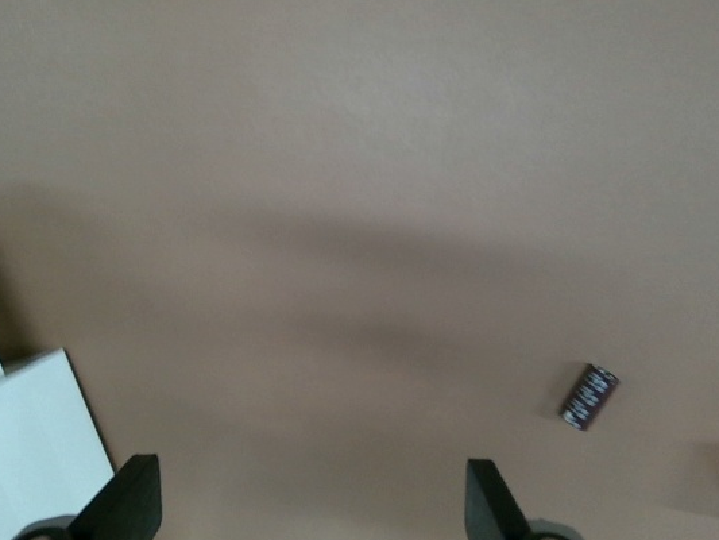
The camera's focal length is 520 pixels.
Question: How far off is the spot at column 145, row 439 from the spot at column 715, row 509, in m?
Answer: 0.632 m.

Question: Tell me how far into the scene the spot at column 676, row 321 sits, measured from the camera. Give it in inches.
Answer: 20.2 in.

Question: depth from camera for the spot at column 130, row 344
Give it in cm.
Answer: 57.4 cm.

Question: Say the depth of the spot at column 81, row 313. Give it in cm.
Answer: 57.1 cm.

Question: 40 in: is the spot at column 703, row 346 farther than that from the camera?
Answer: No.

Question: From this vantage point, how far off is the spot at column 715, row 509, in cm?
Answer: 54.8 cm.

